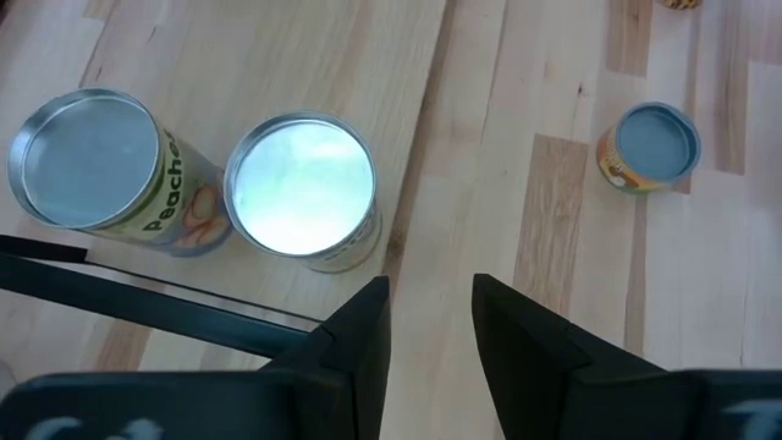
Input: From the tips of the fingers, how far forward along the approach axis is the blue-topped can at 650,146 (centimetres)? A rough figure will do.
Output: That'd be 21 cm.
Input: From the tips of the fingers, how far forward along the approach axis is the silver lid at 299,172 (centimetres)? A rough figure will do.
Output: That'd be 8 cm.
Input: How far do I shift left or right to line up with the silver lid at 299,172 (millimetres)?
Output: About 53 mm left.
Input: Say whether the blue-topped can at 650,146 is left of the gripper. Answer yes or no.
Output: No.
